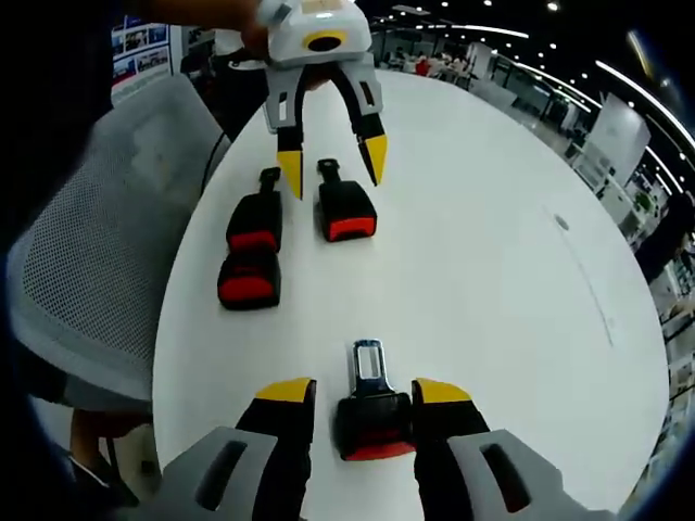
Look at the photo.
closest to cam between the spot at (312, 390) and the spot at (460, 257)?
spot at (312, 390)
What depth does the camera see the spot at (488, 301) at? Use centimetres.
21.2
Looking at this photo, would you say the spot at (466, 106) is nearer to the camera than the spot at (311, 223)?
Nope.
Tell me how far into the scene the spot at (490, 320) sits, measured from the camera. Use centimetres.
20.0
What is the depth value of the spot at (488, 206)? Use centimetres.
30.2
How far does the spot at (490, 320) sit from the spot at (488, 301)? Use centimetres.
2.2
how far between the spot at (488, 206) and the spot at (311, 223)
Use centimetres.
26.2
